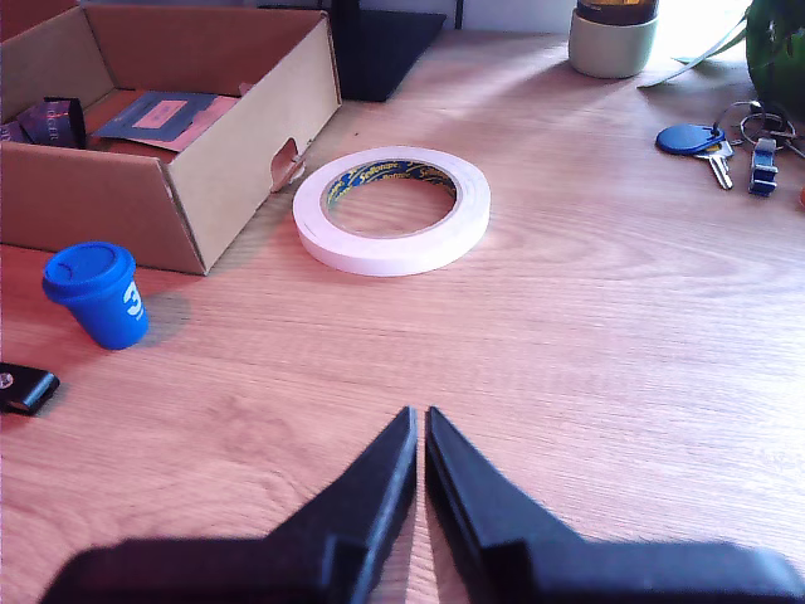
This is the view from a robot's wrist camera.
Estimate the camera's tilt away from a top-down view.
46°

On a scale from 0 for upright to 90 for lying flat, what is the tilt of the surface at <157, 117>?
89°

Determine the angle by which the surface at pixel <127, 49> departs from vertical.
1°

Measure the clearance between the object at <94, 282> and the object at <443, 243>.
79 mm

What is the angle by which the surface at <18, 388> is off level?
4°

